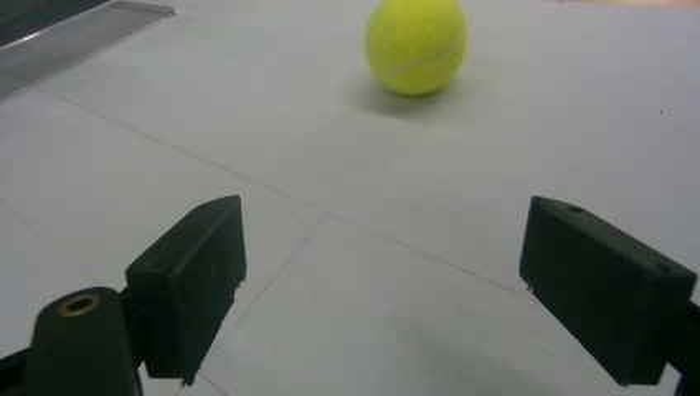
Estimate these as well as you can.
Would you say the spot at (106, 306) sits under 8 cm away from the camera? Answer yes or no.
yes

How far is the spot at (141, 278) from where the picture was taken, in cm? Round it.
6 cm

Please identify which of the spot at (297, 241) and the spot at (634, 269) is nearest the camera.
the spot at (634, 269)

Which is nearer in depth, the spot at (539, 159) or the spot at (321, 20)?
the spot at (539, 159)

